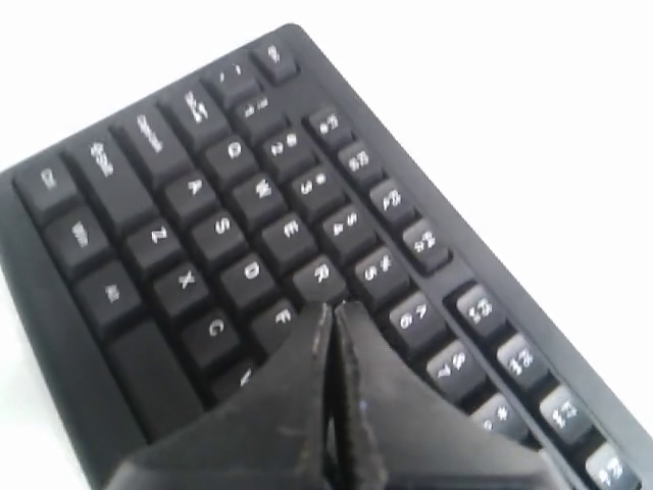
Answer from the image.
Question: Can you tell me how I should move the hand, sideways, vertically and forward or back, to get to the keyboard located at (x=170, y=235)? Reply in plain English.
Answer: 54 millimeters to the left, 10 millimeters up and 60 millimeters forward to reach the keyboard.

